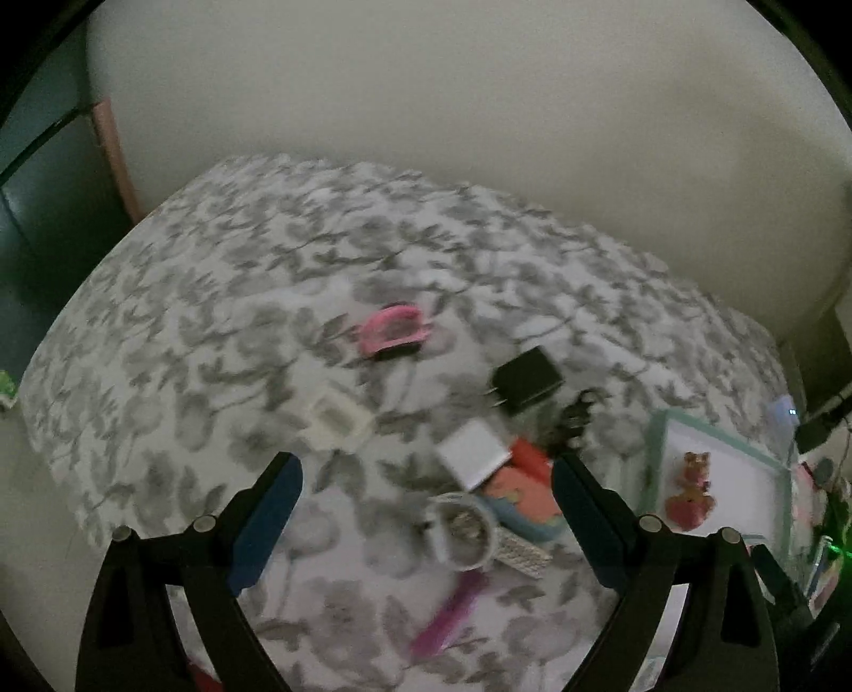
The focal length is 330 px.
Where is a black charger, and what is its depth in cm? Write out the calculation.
Pixel: (527, 379)
Opposite edges: (495, 400), (555, 364)
Apparent size = √((555 - 495)² + (400 - 364)²) = 70 px
Actual size ≈ 6.1 cm
Depth = focal length · actual size / apparent size = 330 · 6.1 / 70 = 28.8 cm
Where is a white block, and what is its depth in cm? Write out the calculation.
Pixel: (475, 451)
Opposite edges: (454, 431), (492, 474)
Apparent size = √((492 - 454)² + (474 - 431)²) = 57 px
Actual size ≈ 4.2 cm
Depth = focal length · actual size / apparent size = 330 · 4.2 / 57 = 24.3 cm
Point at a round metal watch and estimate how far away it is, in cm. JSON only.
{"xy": [463, 533], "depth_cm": 21.0}
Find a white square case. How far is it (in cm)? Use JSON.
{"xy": [337, 421], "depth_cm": 23.9}
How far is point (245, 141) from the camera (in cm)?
54.6
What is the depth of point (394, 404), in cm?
27.5
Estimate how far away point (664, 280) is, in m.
0.40
